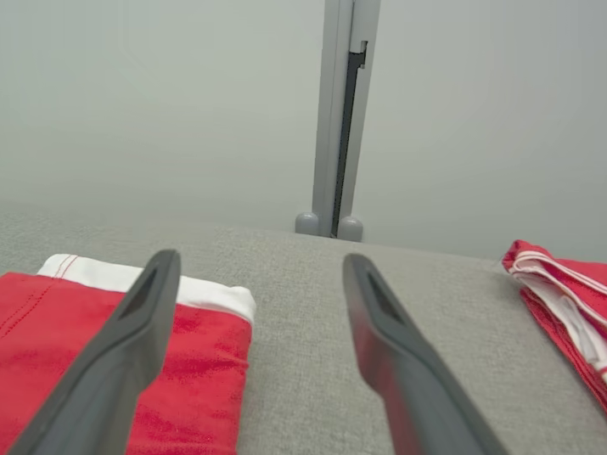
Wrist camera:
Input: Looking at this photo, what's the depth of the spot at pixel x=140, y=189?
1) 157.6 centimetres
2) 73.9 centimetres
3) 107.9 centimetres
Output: 2
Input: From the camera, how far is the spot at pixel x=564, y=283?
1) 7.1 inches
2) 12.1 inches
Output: 2
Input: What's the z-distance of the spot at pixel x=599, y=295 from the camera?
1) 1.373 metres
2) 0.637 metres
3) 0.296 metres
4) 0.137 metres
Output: 3
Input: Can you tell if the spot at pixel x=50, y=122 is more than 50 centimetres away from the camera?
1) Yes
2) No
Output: 1
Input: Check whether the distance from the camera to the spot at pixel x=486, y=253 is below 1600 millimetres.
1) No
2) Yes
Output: 2
